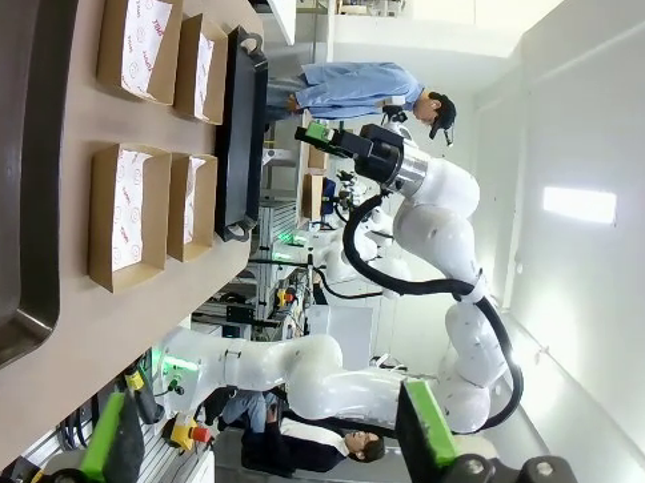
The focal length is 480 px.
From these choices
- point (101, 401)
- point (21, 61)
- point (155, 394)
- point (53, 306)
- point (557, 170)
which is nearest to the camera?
point (21, 61)

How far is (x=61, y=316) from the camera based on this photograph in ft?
1.263

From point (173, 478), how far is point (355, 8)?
4558 mm

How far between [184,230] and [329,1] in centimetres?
400.0

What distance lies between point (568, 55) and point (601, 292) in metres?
1.777

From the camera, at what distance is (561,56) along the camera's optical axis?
3238 mm

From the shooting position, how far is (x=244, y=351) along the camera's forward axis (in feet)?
3.435

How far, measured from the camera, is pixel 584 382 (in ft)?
8.757

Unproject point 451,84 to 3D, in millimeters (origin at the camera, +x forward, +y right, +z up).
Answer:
(4720, 1354, 1620)

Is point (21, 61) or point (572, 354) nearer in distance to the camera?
point (21, 61)

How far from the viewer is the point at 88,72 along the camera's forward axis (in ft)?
1.270

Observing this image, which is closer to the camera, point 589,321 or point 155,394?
point 155,394

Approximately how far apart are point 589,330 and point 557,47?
216.5 cm

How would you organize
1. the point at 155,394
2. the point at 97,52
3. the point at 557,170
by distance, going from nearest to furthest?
the point at 97,52
the point at 155,394
the point at 557,170

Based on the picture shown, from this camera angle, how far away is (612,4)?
2.486m

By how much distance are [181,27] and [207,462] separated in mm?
1121

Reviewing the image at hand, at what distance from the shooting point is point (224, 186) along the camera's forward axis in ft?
2.661

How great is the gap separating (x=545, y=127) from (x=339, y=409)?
3.359 m

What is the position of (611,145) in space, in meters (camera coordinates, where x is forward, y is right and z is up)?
(2.630, 1.831, 0.593)

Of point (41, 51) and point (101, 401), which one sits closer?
point (41, 51)

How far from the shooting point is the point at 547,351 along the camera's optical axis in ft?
10.446

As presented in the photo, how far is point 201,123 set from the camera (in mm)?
722

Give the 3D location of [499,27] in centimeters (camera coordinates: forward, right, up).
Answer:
(403.1, 169.2, 199.7)
